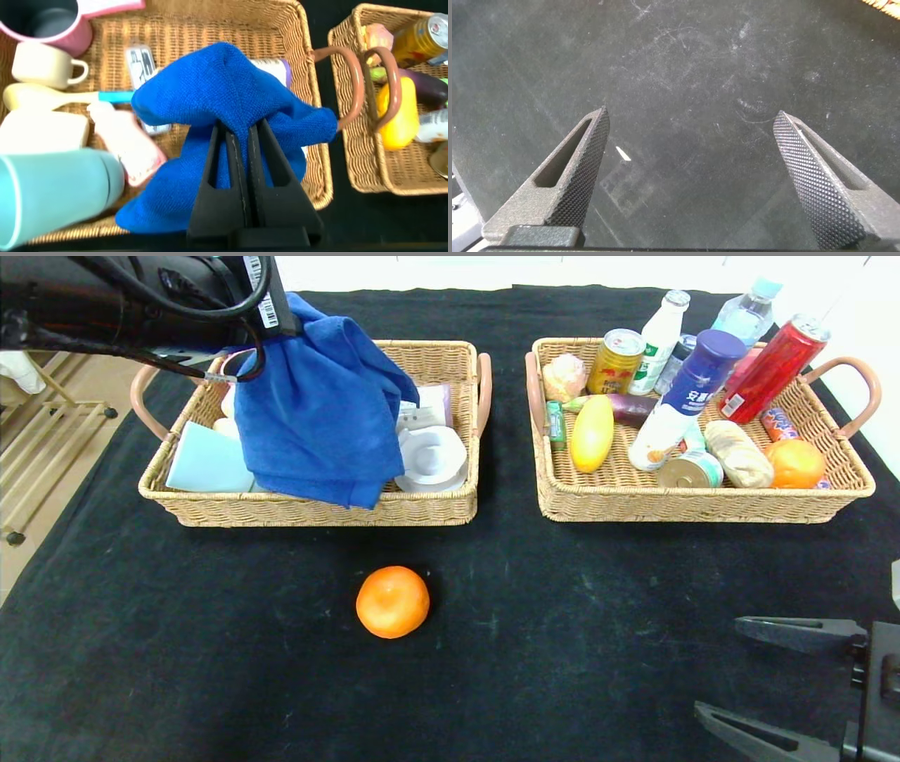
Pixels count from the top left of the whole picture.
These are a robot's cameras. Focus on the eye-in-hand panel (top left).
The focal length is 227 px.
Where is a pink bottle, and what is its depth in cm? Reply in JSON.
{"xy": [129, 143], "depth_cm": 26.5}
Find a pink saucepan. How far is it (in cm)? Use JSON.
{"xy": [48, 20], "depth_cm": 28.4}
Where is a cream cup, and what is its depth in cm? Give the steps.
Location: (42, 67)
Opposite edges: (47, 85), (54, 47)
Apparent span = sqrt((54 - 47)^2 + (85 - 47)^2) = 39 px
True span ≈ 4.5 cm
Distance = focal length * true span / apparent span = 227 * 4.5 / 39 = 26.2 cm
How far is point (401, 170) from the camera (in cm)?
39.2
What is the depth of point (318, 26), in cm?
42.2
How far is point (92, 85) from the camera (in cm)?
30.2
